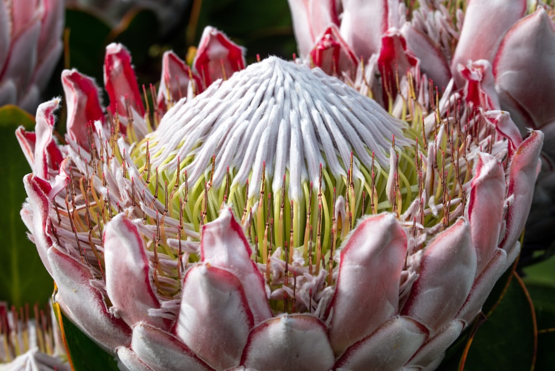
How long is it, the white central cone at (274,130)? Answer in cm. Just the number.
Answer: 7.4
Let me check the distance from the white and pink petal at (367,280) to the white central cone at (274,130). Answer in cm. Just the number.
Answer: 5.8
